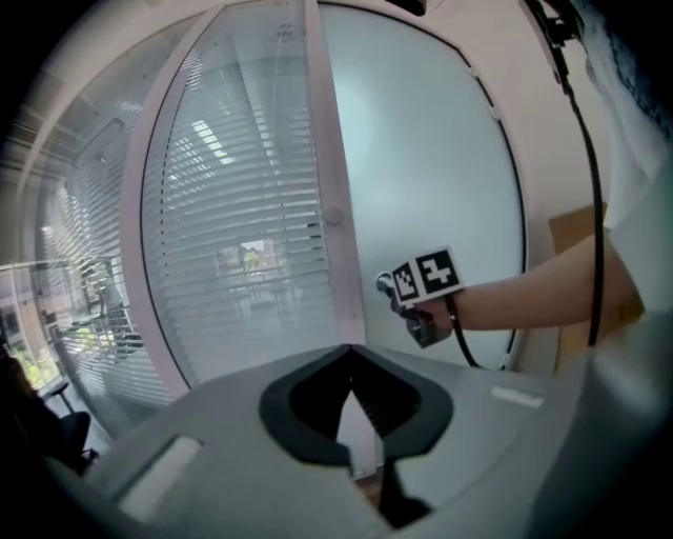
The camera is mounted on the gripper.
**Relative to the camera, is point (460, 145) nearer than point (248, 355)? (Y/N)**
N

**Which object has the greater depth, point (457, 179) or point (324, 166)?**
point (457, 179)

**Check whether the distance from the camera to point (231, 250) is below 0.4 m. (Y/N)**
Y

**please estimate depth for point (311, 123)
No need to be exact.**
0.24 m

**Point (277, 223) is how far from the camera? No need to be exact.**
0.26 m

